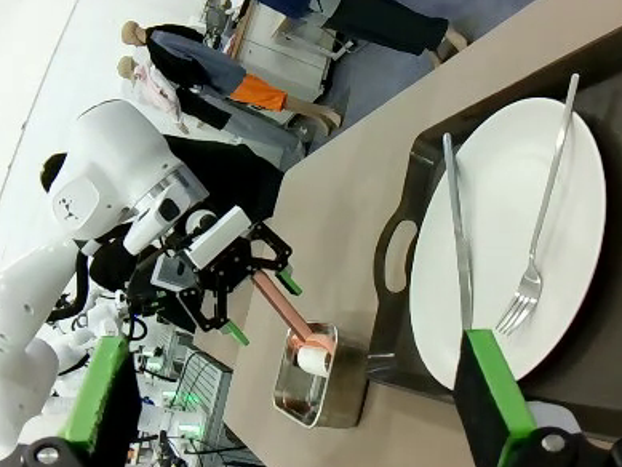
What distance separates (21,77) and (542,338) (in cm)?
500.3

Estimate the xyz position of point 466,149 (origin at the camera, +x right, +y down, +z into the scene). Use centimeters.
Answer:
(15.5, -8.3, 56.2)

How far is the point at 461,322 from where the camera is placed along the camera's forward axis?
1.650 ft

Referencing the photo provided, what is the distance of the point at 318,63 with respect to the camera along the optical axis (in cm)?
414.3

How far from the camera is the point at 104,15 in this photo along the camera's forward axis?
4724 mm

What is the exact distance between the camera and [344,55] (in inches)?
164.64

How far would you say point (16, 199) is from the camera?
173.67 inches

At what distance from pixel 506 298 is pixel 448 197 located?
150mm

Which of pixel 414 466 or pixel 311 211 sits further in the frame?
pixel 311 211

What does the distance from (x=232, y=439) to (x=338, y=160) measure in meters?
1.477

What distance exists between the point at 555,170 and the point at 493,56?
24.1 cm

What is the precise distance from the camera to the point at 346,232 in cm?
88.3

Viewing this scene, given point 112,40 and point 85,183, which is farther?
point 112,40

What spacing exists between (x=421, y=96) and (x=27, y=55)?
4.689 meters

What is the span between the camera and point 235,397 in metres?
1.190

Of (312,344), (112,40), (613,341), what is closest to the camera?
(613,341)

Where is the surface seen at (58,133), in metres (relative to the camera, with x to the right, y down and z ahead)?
(-2.142, -0.821, 4.557)

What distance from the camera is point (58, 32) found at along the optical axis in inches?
179.01

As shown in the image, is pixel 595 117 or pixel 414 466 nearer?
pixel 595 117

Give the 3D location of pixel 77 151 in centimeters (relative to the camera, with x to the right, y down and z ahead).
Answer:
(-28.3, -9.7, 66.2)

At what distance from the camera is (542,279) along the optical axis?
1.384 feet

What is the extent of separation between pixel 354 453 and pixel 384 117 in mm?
492

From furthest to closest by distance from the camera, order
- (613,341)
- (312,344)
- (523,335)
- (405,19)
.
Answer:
1. (405,19)
2. (312,344)
3. (523,335)
4. (613,341)
